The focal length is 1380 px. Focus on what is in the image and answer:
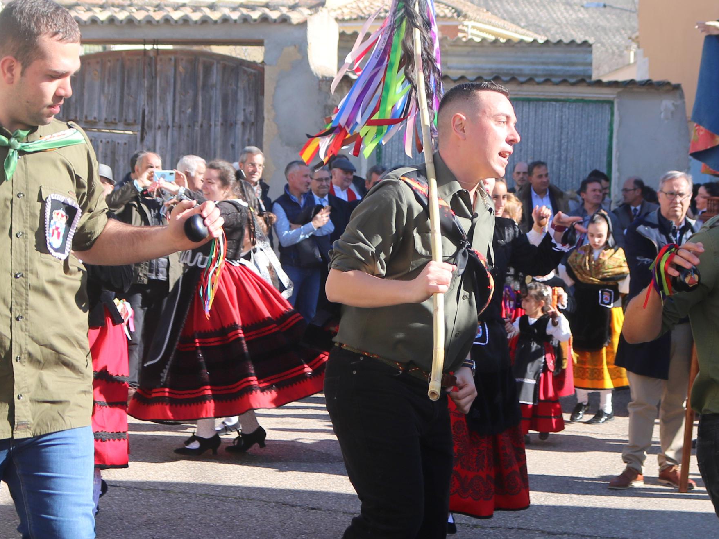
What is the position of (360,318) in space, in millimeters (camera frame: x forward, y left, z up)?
(3755, -4, -133)

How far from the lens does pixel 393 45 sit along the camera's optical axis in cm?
409

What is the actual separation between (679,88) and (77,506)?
1743cm

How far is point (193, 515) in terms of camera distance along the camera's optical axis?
6.60m

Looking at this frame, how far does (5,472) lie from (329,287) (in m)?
0.95

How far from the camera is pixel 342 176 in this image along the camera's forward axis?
516 inches

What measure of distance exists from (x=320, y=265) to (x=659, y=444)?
396 cm

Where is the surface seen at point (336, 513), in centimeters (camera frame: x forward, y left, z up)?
(671, 11, -119)

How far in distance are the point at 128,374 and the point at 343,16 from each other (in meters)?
19.1

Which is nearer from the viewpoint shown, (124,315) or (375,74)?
(375,74)

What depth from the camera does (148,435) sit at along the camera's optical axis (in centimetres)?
915

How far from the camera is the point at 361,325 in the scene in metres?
3.75

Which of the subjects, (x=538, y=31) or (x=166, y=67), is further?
(x=538, y=31)

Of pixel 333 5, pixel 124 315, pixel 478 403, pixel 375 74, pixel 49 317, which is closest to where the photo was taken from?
pixel 49 317

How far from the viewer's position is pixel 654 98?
1946 centimetres

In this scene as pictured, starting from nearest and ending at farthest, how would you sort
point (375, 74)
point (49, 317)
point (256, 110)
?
point (49, 317) → point (375, 74) → point (256, 110)

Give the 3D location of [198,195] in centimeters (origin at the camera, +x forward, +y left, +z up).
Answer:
(802, 93, 43)

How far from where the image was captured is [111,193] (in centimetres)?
671

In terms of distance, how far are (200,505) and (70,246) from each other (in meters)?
3.60

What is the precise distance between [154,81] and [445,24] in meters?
7.03

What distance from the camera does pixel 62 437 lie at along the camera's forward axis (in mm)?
3384

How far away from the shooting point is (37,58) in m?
3.32

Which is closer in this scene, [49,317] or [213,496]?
[49,317]
